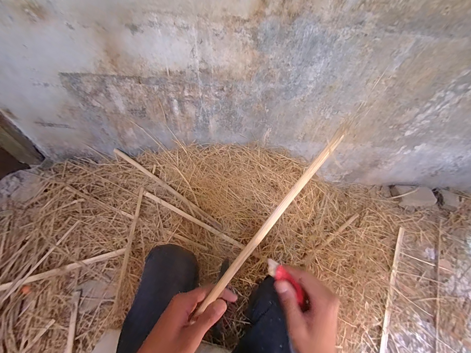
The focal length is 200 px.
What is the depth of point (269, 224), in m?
0.31
